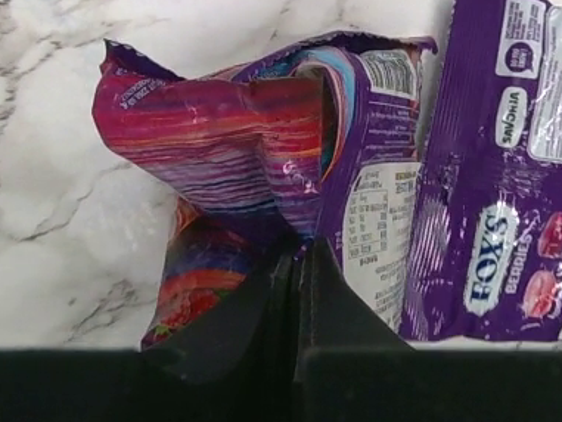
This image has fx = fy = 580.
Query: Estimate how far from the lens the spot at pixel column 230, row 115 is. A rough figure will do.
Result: 125 mm
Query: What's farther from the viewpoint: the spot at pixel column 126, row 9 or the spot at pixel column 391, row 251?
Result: The spot at pixel column 126, row 9
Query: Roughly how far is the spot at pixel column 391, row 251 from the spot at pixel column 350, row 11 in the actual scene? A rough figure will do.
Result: 101 mm
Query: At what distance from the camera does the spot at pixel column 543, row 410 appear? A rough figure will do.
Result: 31 mm
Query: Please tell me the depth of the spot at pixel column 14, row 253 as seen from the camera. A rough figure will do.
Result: 222 mm
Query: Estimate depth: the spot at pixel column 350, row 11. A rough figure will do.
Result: 219 mm
